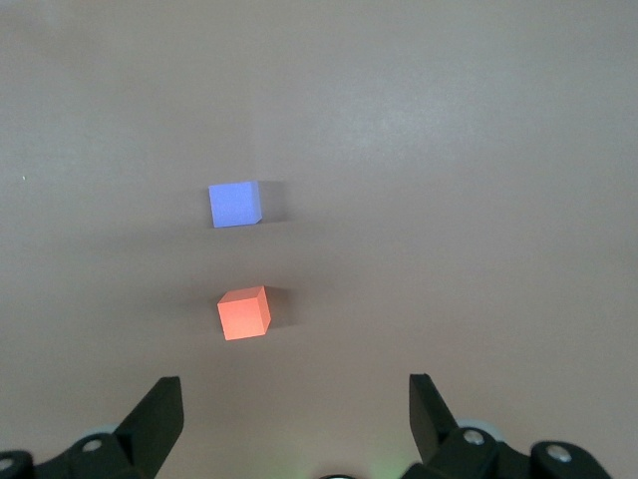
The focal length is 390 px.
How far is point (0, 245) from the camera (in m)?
0.630
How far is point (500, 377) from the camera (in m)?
0.649
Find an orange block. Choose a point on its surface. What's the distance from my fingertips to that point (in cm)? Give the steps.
Where the fingertips would meet: pixel (296, 381), depth ≈ 16.4 cm
Orange block: pixel (244, 313), depth ≈ 57.6 cm
Forward = object depth - fingertip depth = 57.6 - 16.4 = 41.2 cm
Right of the fingertips ≈ -10.4 cm
Down from the fingertips ≈ 4.9 cm
Total distance = √(forward² + right² + down²) = √(41.2² + (-10.4)² + 4.9²) = 42.8 cm
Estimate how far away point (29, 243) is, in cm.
62.8
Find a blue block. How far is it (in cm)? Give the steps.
Position in the image: (235, 205)
Edge pixels: (211, 206), (259, 202)
Apparent span = √((259 - 211)² + (206 - 202)²) = 48 px
Actual span ≈ 6.6 cm
Distance from the camera = focal length · actual span / apparent span = 390 · 6.6 / 48 = 53.6 cm
